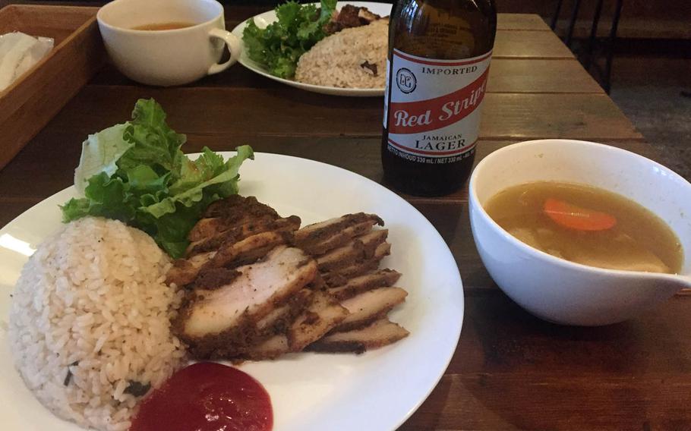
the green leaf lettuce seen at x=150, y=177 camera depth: 438 millimeters
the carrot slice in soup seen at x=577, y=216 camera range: 398 millimeters
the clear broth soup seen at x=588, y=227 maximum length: 104 millimeters
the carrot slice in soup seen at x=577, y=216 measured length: 39 millimeters
